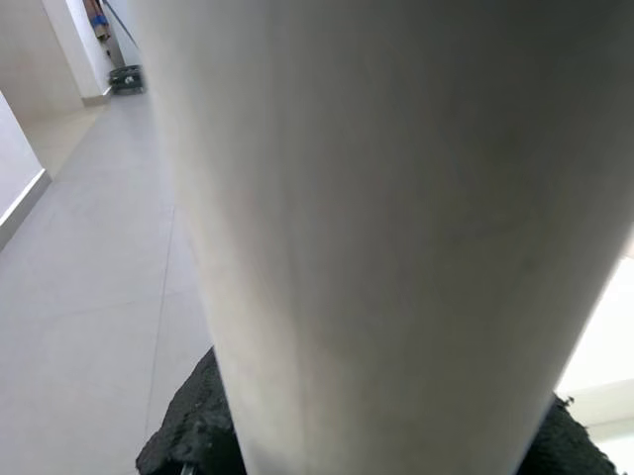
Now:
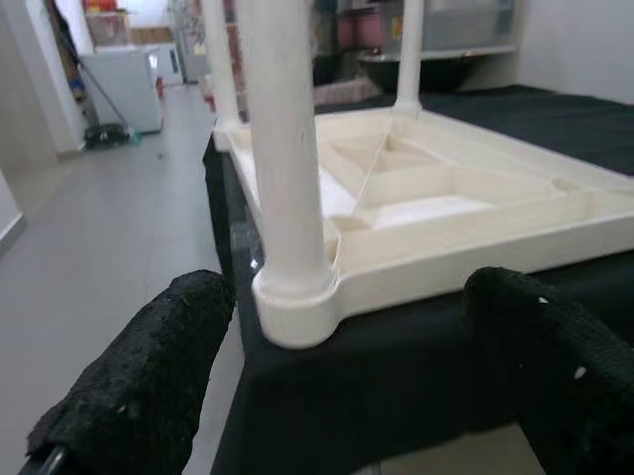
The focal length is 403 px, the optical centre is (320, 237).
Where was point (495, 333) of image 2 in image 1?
on the gripper
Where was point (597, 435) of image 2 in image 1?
on the gripper
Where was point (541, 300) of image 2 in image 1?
on the gripper
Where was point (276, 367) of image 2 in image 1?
out of view
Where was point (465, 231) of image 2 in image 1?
out of view
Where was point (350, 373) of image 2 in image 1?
out of view
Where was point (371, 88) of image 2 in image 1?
out of view
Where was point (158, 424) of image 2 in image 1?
on the gripper
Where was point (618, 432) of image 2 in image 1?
on the gripper
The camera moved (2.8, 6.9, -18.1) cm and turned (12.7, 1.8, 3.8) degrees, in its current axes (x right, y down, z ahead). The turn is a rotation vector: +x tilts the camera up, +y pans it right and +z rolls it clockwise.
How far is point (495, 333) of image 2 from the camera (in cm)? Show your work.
In image 1: it moves with the camera, so can't triangulate
Estimated depth ≈ 8.7 cm
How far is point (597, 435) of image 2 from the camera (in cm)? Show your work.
In image 1: it moves with the camera, so can't triangulate
Estimated depth ≈ 5.9 cm
